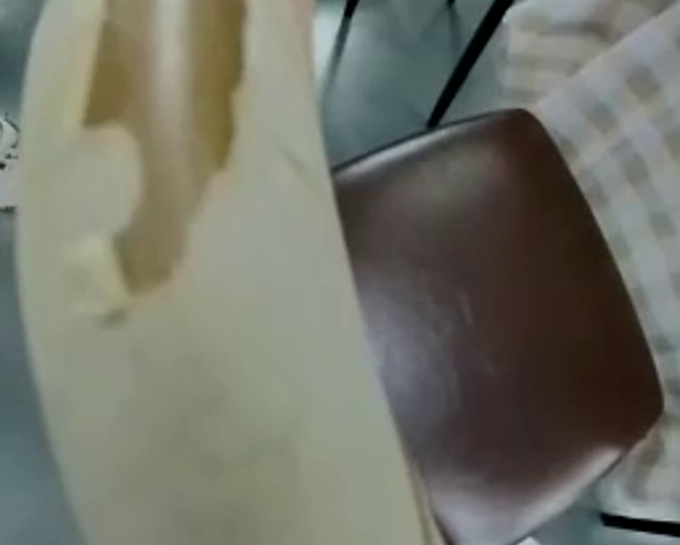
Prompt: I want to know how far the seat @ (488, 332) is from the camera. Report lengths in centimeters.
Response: 33

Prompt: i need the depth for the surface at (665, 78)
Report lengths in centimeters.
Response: 32

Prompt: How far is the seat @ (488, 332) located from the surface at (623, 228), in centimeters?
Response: 27

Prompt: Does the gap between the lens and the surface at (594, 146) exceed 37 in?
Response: Nope.

